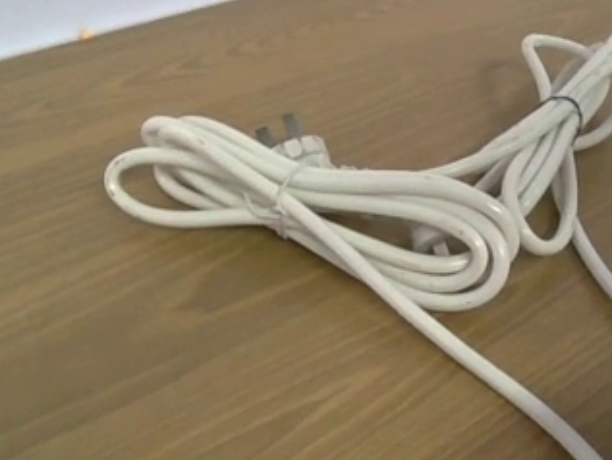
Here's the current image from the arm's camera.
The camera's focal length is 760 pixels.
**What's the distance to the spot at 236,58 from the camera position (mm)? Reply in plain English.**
The distance between the lens and the spot at 236,58 is 461 mm.

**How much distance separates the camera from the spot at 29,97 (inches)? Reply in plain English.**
The spot at 29,97 has a depth from the camera of 16.6 in.

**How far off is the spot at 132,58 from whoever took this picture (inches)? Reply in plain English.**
From the lens, the spot at 132,58 is about 18.0 in away.

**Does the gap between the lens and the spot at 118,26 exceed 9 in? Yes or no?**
Yes.

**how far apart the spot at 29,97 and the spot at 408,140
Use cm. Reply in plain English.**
As the crow flies, the spot at 29,97 to the spot at 408,140 is 20.1 cm.

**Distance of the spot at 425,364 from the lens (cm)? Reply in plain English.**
The distance from the camera to the spot at 425,364 is 28.8 cm.

